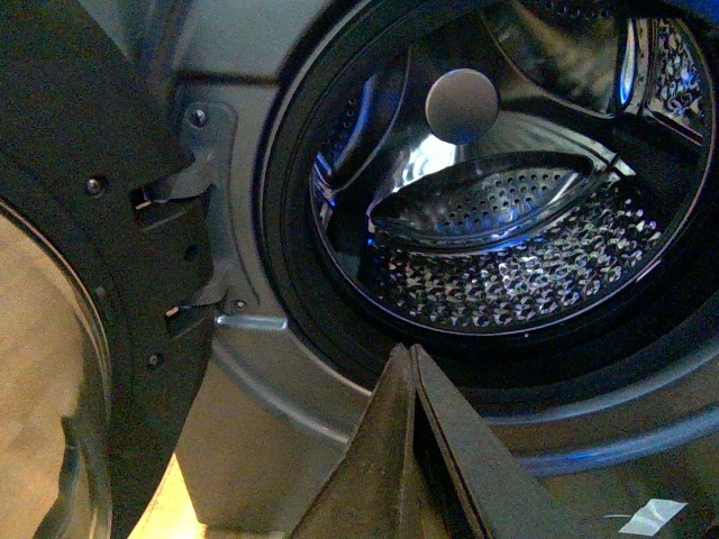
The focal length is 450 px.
What's the additional depth of pixel column 601, row 24 compared with pixel column 294, row 21 (centimetres)? Return JSON.
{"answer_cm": 37}
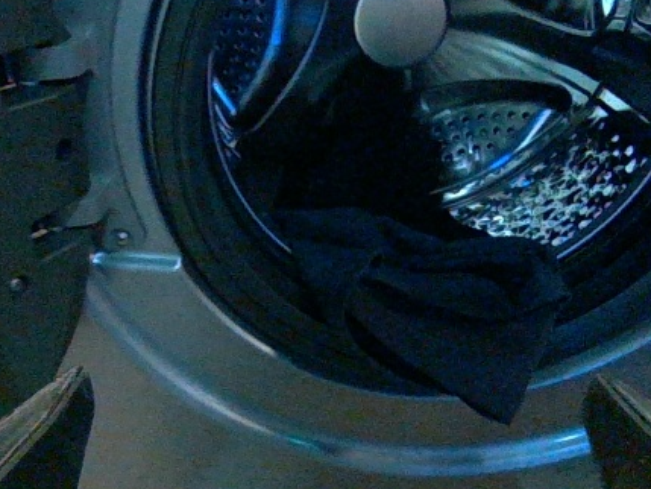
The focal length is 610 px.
What's the additional depth of pixel column 88, row 102 compared with pixel column 606, row 438 (centimetres)? Return JSON.
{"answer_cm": 21}
